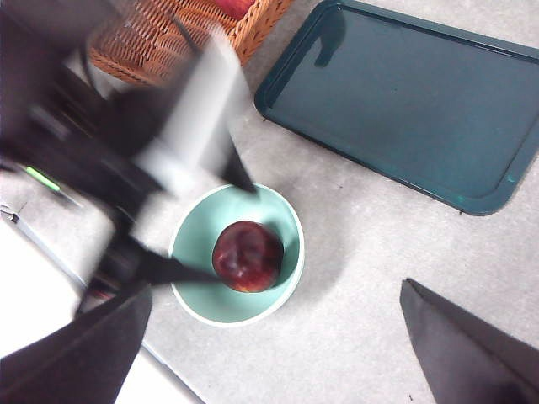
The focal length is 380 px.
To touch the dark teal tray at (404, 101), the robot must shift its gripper 4.8 inches right, 1.1 inches up and 10.7 inches forward.
